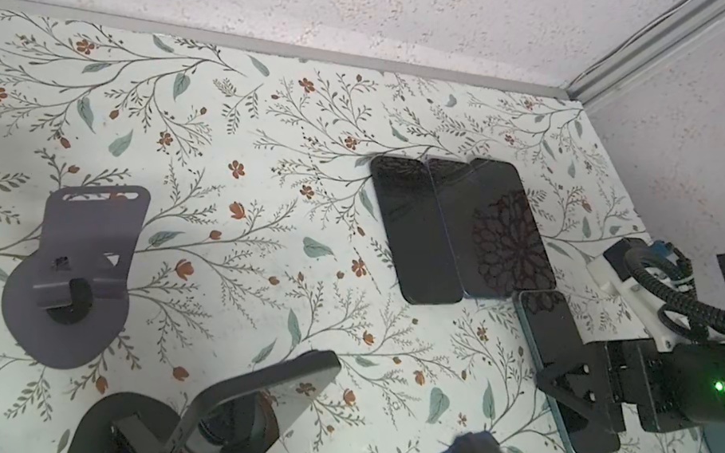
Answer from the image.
| depth to the surface at <667, 117> | 85.1 cm |
| distance to the surface at <322, 43> minus distance to the surface at <207, 276> | 21.9 cm |
| camera-nearest of the surface at <32, 367> and the surface at <266, 55> | The surface at <32, 367> |
